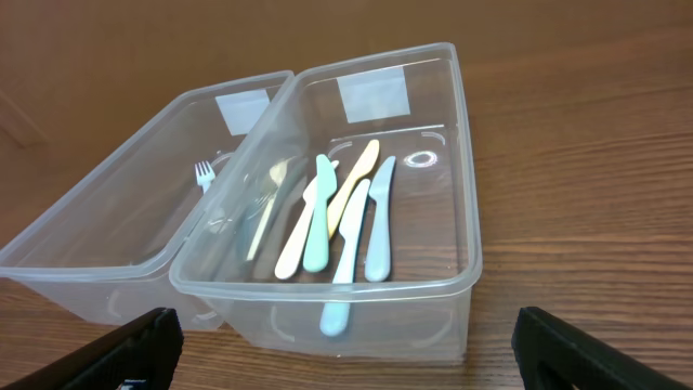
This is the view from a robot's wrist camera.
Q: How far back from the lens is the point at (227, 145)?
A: Maybe 21.2 inches.
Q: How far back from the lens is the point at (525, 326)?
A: Maybe 3.5 inches.
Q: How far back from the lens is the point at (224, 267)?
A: Maybe 11.3 inches.
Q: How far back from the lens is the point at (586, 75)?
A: Maybe 17.5 inches.
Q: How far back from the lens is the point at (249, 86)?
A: Maybe 18.6 inches.
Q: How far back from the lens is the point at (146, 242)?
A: Maybe 16.6 inches.
